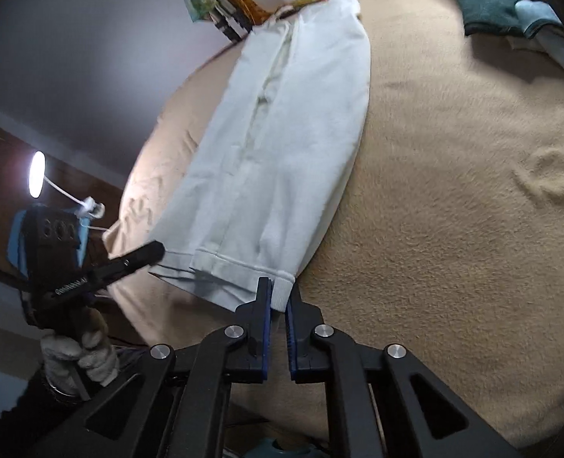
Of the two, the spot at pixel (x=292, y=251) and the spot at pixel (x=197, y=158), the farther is the spot at pixel (x=197, y=158).
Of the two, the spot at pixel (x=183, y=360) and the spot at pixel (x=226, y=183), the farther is the spot at pixel (x=226, y=183).
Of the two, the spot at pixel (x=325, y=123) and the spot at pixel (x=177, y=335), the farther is the spot at pixel (x=177, y=335).
